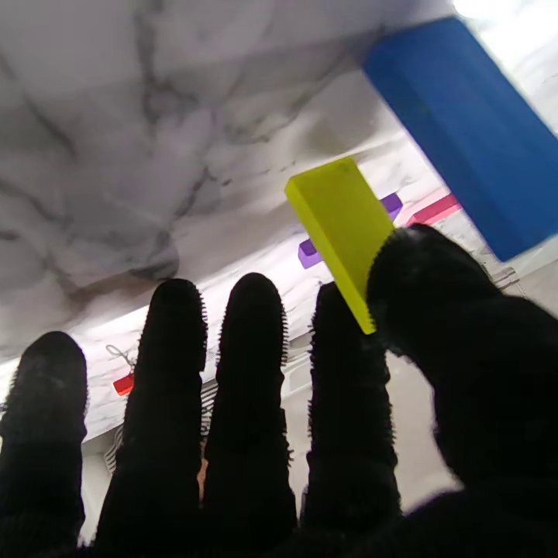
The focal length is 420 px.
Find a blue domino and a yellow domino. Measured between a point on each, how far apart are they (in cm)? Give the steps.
Blue domino: at (525, 192), depth ≈ 6.8 cm
Yellow domino: at (339, 208), depth ≈ 10.9 cm
Gap across the image ≈ 2.1 cm
Depth gap = 10.9 − 6.8 = 4.1 cm
Straight-line distance = √(gap across the image² + depth gap²) = √(2.1² + 4.1²) = 4.6 cm
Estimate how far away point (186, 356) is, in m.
0.109
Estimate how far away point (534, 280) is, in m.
0.820
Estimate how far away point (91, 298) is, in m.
0.117
